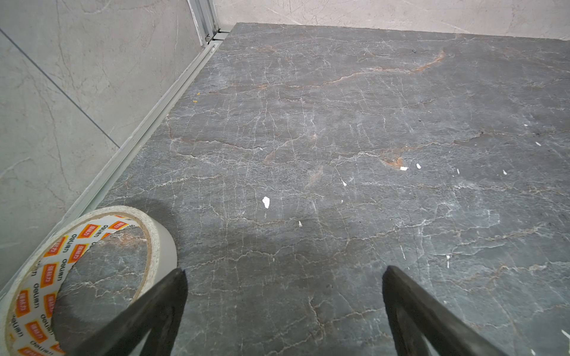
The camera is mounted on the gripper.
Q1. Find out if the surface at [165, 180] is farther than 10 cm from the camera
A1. Yes.

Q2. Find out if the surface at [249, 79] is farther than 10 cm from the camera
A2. Yes.

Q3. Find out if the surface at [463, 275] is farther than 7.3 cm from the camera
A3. Yes.

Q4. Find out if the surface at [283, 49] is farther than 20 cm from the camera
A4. Yes.

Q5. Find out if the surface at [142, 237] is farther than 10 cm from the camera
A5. Yes.

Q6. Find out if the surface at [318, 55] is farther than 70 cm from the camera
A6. No.

